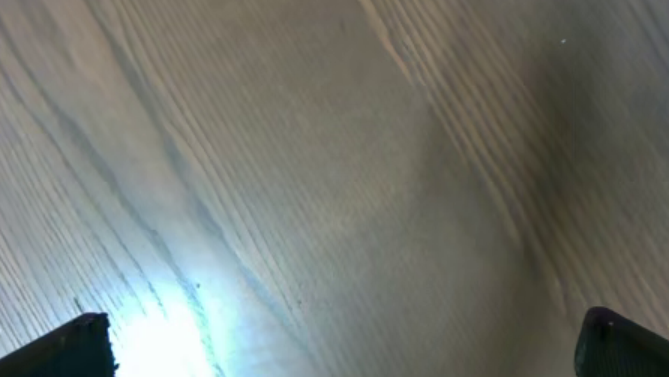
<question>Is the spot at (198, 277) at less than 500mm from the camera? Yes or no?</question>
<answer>yes</answer>
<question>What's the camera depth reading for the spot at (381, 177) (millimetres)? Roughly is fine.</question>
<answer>388</answer>
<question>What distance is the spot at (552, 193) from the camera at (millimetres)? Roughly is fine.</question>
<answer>396</answer>
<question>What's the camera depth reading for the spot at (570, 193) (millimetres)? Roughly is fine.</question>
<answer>397</answer>
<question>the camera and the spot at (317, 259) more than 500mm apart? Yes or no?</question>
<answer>no</answer>
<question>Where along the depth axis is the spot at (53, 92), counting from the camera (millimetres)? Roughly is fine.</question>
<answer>379</answer>
